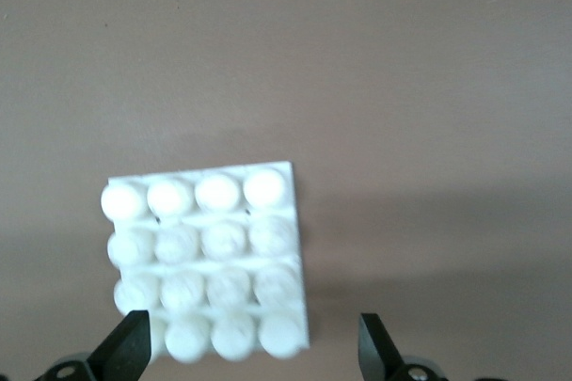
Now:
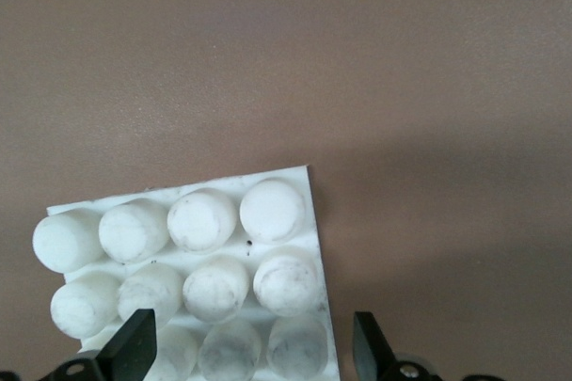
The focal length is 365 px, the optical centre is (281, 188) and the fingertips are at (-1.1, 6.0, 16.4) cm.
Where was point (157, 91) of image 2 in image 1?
[193, 105]
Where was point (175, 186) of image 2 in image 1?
[199, 169]
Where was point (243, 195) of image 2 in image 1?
[245, 177]
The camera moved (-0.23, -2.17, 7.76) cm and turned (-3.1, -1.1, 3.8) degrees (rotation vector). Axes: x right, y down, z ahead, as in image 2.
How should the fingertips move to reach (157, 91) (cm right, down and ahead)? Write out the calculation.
Same point in image 1: (193, 105)
Lens distortion: small
Without the rotation = (193, 105) rotated by (3.1, 1.1, -3.8) degrees = (193, 90)
Shift in x = 193 - 157 = 36 px
Pixels from centre = 193 - 281 = -88 px
Depth = (focal length * move right - pixels from centre * move ahead) / shift = (365 * (-0.23) - (-88) * 7.76) / 36 = (-83.95 - (-682.88)) / 36 = 598.93 / 36 = 16.6 cm
Right of the camera = (x - centre x) * depth / focal length = (157 - 281) * 16.6 / 365 = -5.6 cm
Down from the camera = (y - centre y) * depth / focal length = (91 - 188) * 16.6 / 365 = -4.4 cm
From the fingertips = (right, down, depth) - fingertips = (-5.6, -4.4, 16.6) - (-1.1, 6.0, 16.4) = (-4.5, -10.4, 0.2) cm
Would closing now pinch that exact spot? no
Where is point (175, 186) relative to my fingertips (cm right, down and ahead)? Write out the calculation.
Same point in image 1: (199, 169)
Lens distortion: small
Without the rotation = (199, 169) rotated by (3.1, 1.1, -3.8) degrees = (204, 155)
Shift in y = 155 - 186 = -31 px
Pixels from centre = 155 - 188 = -33 px
Depth = (focal length * move down - pixels from centre * move ahead) / shift = (365 * (-2.17) - (-33) * 7.76) / (-31) = (-792.05 - (-256.08)) / (-31) = -535.97 / (-31) = 17.3 cm
Right of the camera = (x - centre x) * depth / focal length = (175 - 281) * 17.3 / 365 = -5.0 cm
Down from the camera = (y - centre y) * depth / focal length = (186 - 188) * 17.3 / 365 = -0.1 cm
From the fingertips = (right, down, depth) - fingertips = (-5.0, -0.1, 17.3) - (-1.1, 6.0, 16.4) = (-3.9, -6.1, 0.9) cm
Would closing now pinch that exact spot? no
